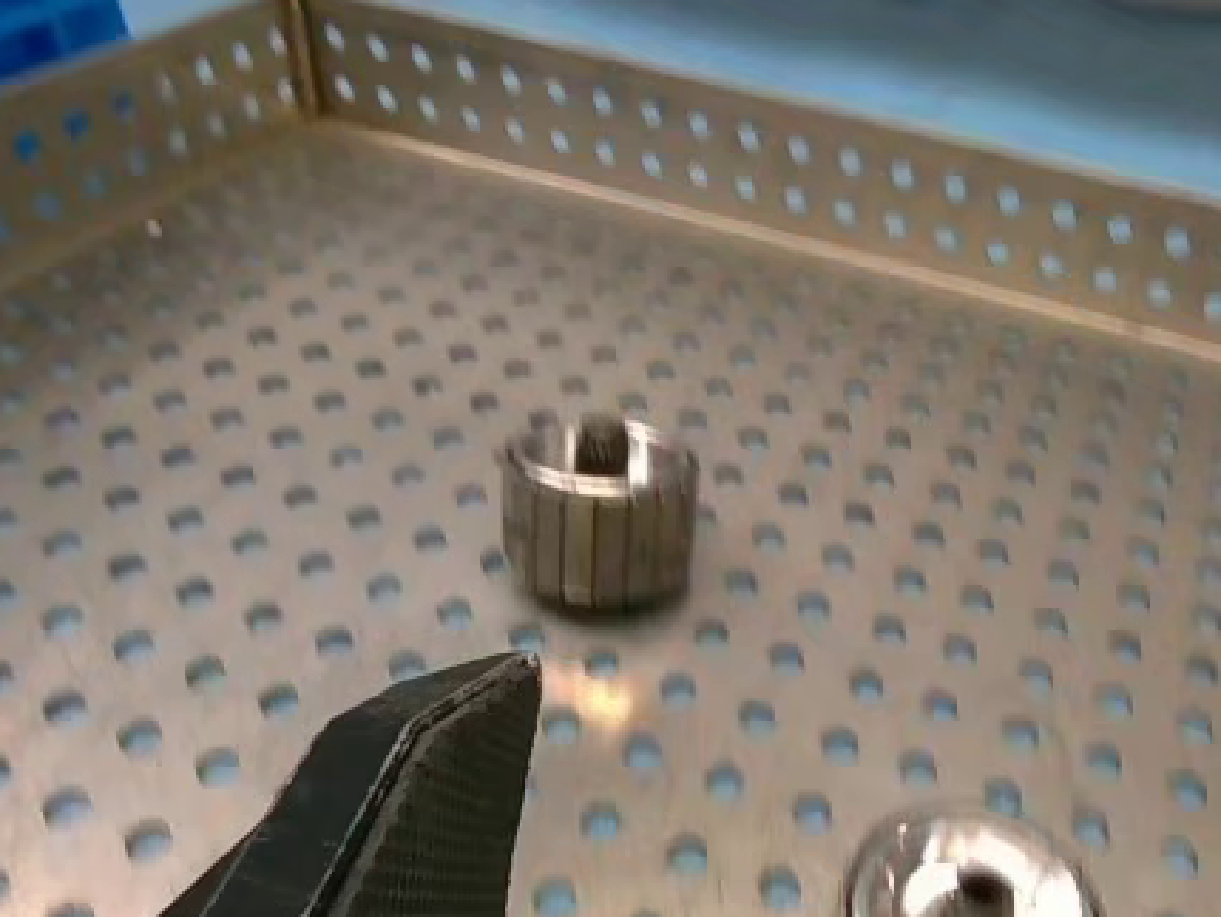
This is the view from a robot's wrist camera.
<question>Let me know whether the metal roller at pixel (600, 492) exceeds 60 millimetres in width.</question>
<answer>no</answer>
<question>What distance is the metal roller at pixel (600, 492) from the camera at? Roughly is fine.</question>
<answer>191 millimetres</answer>
